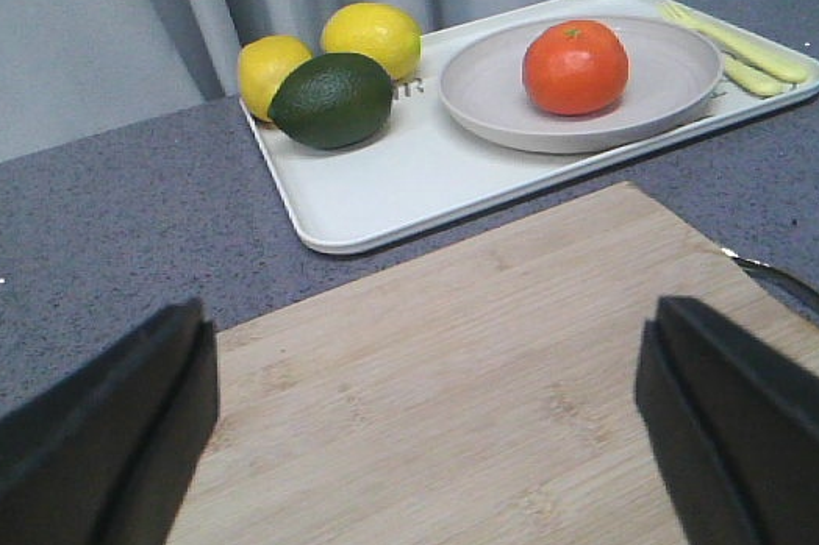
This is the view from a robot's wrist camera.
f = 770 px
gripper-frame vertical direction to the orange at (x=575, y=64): down
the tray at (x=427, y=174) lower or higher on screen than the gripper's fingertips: higher
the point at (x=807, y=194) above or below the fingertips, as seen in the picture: above
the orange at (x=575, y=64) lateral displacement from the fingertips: 103 mm right
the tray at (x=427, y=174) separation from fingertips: 382 mm
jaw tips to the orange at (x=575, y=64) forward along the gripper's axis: 393 mm
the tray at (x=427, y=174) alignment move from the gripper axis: 6 mm right; 103 mm down
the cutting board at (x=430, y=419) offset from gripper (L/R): 4 mm right
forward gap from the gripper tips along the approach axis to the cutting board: 161 mm
